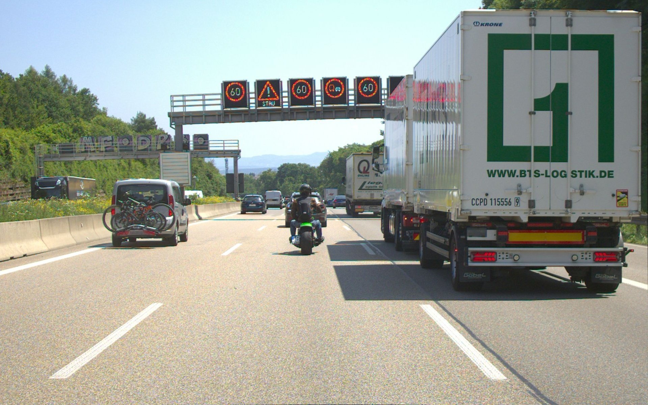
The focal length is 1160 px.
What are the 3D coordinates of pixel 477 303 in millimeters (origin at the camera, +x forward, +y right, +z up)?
(15458, 2080, -1390)

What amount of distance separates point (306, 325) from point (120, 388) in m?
4.21

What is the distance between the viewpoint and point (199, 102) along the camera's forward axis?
66.7 m

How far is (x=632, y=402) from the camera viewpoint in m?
8.29

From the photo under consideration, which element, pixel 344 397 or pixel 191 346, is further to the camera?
pixel 191 346

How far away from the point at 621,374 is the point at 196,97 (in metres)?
59.2

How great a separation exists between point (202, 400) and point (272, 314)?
543cm

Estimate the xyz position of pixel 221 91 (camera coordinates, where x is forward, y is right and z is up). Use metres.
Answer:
(67.00, -5.79, 6.16)

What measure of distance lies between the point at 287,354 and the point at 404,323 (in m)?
2.77

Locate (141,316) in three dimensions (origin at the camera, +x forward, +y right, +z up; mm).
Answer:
(13370, -2086, -1357)

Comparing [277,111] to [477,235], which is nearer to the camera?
[477,235]

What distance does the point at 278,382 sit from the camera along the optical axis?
8.85 m

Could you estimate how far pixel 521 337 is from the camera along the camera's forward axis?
11.7 metres

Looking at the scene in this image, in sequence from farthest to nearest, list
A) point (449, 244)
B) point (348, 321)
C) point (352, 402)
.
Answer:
point (449, 244), point (348, 321), point (352, 402)

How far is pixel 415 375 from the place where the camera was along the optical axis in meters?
9.26

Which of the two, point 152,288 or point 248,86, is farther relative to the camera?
point 248,86

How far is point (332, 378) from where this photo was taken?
9184 mm

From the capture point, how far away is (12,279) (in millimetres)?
18891

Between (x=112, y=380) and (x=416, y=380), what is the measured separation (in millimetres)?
2375

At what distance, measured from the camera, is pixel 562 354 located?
416 inches

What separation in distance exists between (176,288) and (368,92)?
1958 inches

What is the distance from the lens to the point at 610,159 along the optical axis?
15.6 metres

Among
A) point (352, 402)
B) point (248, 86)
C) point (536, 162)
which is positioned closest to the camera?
point (352, 402)
